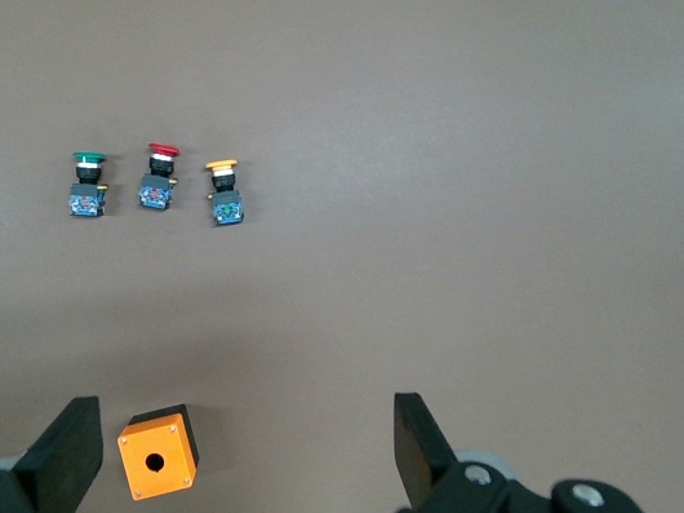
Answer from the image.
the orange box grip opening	8 cm.
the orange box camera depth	58 cm.
